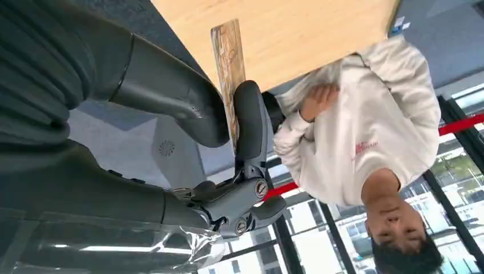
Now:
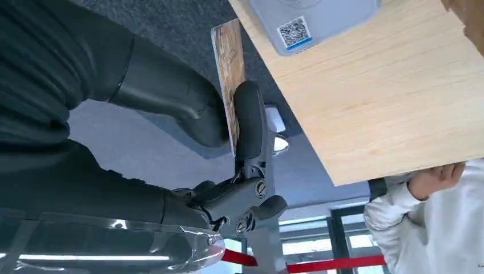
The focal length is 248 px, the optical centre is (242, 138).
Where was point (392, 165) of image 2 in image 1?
[271, 77]
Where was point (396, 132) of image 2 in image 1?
[260, 36]
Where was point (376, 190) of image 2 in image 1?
[276, 120]
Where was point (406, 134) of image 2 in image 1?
[269, 38]
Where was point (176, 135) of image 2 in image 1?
[86, 107]
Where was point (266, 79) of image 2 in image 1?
[170, 32]
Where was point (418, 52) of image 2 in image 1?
out of view
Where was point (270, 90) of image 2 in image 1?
[177, 45]
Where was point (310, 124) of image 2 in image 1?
[183, 29]
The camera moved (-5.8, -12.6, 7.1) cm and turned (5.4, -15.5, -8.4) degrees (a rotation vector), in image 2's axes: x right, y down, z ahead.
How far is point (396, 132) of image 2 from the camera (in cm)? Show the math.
Same point in image 1: (260, 36)
Lens distortion: small
Corrected for the turn = (260, 36) rotated by (-5.4, 15.5, 8.4) degrees = (342, 66)
Parallax in y = 66 - 132 = -66 px
Pixels from centre = 66 - 138 = -72 px
Depth = (focal length * move down - pixels from centre * move ahead) / parallax = (248 * (-12.6) - (-72) * 7.1) / (-66) = (-3124.8 - (-511.2)) / (-66) = -2613.6 / (-66) = 39.6 cm
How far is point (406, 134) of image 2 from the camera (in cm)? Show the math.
Same point in image 1: (269, 38)
Lens distortion: small
Corrected for the turn = (269, 38) rotated by (-5.4, 15.5, 8.4) degrees = (352, 68)
Parallax in y = 68 - 134 = -66 px
Pixels from centre = 68 - 138 = -70 px
Depth = (focal length * move down - pixels from centre * move ahead) / parallax = (248 * (-12.6) - (-70) * 7.1) / (-66) = (-3124.8 - (-497)) / (-66) = -2627.8 / (-66) = 39.8 cm
